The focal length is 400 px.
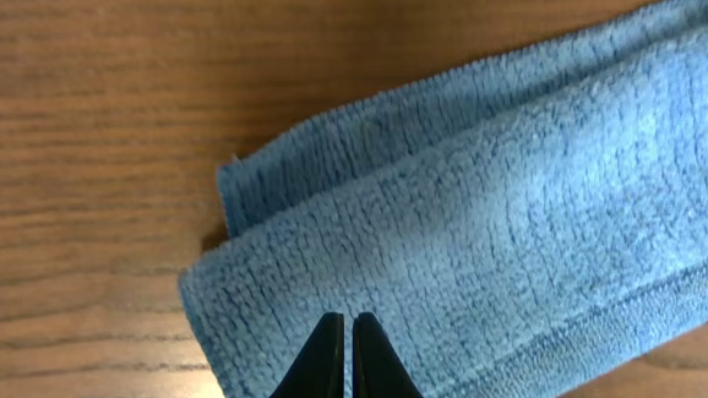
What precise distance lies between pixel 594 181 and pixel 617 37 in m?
0.056

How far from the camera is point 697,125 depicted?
0.141 metres

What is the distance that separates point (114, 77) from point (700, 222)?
208mm

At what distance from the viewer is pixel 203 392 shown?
134mm

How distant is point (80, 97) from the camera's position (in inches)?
4.99

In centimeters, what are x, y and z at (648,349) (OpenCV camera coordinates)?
(10.4, 5.3, 14.2)

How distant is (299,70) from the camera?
0.445ft

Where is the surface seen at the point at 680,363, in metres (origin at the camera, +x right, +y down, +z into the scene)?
(0.128, 0.064, 0.158)

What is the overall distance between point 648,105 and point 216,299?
0.154 metres

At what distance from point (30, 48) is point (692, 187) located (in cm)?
23.0

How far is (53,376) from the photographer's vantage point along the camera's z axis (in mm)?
128

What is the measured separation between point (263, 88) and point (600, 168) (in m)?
0.118

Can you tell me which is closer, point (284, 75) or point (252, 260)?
point (252, 260)

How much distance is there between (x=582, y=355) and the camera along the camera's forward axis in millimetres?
138

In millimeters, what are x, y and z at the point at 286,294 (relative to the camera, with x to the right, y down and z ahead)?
(-20, 28, 117)

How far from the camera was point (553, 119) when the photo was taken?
130 millimetres

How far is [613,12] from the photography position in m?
0.151

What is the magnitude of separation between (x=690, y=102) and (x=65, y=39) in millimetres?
213

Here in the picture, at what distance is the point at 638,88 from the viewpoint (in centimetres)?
13.4
